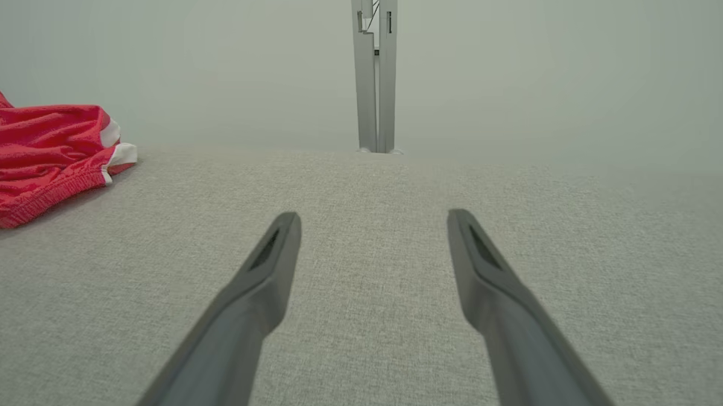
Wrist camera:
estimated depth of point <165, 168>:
42 centimetres.
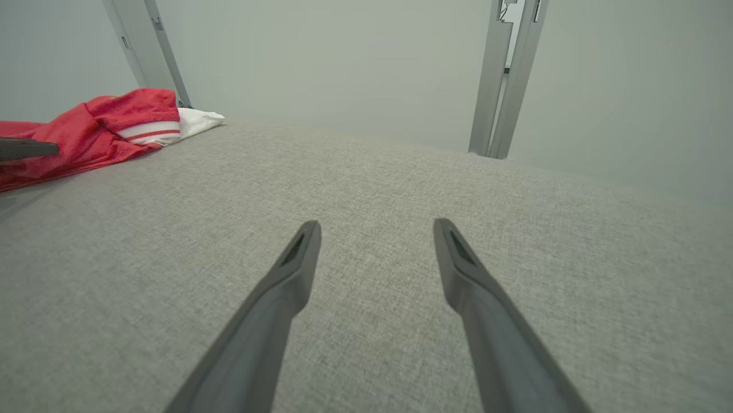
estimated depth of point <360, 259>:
15 centimetres.
